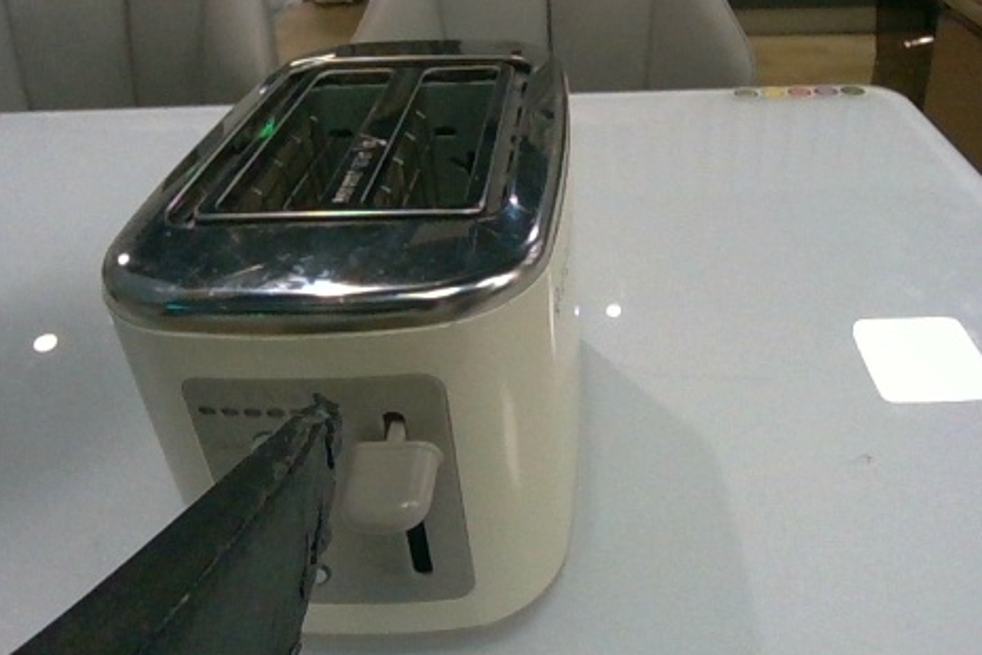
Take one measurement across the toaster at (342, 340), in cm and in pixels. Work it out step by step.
Physical size ≈ 26.9 cm
Edge pixels: (329, 53), (356, 632)
Apparent size = √((356 − 329)² + (632 − 53)²) = 580 px
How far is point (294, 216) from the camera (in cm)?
28.3
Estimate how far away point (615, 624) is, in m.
0.36
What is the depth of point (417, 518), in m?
0.24
